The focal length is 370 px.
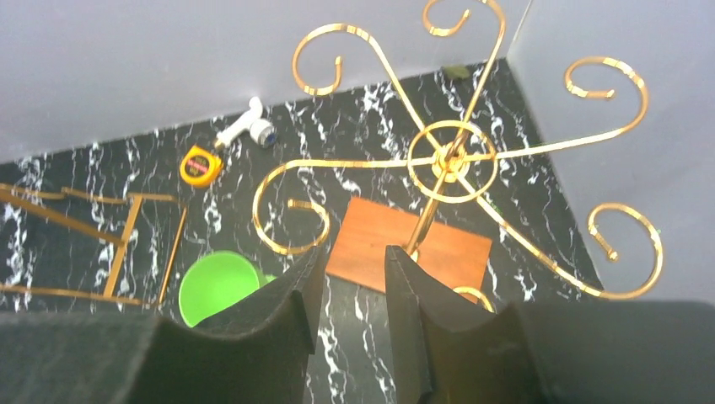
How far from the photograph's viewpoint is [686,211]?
1.153 feet

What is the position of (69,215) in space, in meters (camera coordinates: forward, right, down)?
(0.576, -0.460, 0.015)

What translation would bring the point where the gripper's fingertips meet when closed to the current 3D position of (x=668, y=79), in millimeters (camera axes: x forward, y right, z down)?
(199, 300, -141)

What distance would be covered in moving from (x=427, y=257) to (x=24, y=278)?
60.4 cm

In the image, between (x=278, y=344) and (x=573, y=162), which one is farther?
(x=573, y=162)

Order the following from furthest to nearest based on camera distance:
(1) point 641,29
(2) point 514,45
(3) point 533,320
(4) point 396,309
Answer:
(2) point 514,45, (1) point 641,29, (4) point 396,309, (3) point 533,320

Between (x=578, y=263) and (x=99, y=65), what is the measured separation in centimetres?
71.6

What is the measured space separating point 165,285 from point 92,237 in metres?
0.150

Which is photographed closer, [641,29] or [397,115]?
[641,29]

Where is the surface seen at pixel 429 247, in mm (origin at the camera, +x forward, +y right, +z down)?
(519, 101, 59)

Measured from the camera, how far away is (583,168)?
0.502m

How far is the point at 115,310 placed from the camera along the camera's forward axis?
0.528m

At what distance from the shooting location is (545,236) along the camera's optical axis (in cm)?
53.9

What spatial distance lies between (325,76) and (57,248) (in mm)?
500

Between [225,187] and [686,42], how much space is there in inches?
22.86

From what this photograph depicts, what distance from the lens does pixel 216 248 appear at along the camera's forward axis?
55.1cm

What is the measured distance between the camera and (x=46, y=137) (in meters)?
0.577

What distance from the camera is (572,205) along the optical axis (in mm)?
550

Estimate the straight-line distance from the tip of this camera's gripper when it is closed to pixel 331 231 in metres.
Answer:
0.406

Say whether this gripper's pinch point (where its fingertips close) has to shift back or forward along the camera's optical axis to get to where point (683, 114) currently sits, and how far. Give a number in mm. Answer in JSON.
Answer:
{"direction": "forward", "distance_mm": 189}

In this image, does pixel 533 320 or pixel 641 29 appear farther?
pixel 641 29

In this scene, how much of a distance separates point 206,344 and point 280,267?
511 mm

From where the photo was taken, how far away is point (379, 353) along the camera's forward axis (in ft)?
1.633

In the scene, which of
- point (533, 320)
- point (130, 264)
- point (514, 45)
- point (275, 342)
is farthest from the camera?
point (514, 45)

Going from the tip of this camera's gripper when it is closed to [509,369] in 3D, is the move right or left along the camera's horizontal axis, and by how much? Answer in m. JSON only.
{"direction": "right", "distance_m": 0.018}

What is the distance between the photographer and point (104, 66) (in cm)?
48.0

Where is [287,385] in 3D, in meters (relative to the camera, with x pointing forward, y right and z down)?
(0.079, -0.015, 0.039)
